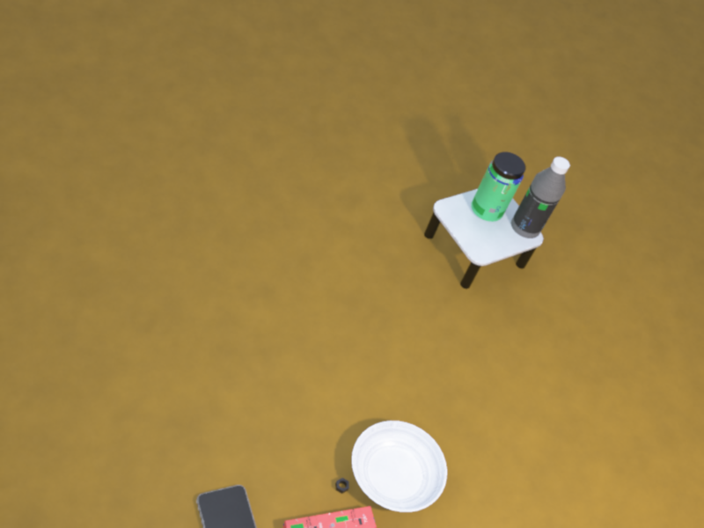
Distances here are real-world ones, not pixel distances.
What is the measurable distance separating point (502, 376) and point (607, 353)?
23.1 cm

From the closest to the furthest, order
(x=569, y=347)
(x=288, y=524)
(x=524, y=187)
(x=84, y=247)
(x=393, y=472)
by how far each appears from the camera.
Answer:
(x=288, y=524) < (x=393, y=472) < (x=84, y=247) < (x=569, y=347) < (x=524, y=187)

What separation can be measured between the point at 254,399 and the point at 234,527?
219 millimetres

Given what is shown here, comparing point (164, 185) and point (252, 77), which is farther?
point (252, 77)

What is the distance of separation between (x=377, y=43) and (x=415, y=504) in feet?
3.837

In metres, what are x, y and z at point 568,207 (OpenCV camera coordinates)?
(0.467, -0.122, 1.859)

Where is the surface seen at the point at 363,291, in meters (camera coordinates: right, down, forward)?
(0.022, 0.051, 1.592)

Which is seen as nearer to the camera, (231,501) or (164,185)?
(231,501)

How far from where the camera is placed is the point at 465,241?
160.9 cm

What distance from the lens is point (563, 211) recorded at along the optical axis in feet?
6.057

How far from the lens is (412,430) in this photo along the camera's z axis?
4.590ft

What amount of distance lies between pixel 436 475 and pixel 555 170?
57.7cm

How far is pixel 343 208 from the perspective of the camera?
1712mm

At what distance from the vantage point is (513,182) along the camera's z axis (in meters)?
1.570

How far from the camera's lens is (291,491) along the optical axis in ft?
4.326

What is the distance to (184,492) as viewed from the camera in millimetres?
1281

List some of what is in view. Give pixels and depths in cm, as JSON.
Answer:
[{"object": "bowl", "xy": [399, 466], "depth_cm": 138.0}, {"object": "bottle", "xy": [540, 200], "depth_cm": 157.3}]

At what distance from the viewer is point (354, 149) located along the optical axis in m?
1.826
